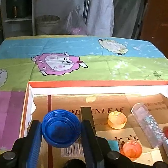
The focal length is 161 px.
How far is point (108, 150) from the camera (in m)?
0.08
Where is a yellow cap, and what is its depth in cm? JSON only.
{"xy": [117, 119], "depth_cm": 23.9}
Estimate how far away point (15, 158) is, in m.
0.08
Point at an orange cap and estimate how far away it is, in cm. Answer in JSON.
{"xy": [131, 148], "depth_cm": 19.4}
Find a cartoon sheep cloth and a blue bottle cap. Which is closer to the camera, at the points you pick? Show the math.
Cartoon sheep cloth: at (63, 59), depth: about 39.7 cm
Blue bottle cap: at (60, 128), depth: about 12.2 cm
Comparison: 12.2 < 39.7
Closer to the camera: blue bottle cap
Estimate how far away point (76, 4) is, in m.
1.89
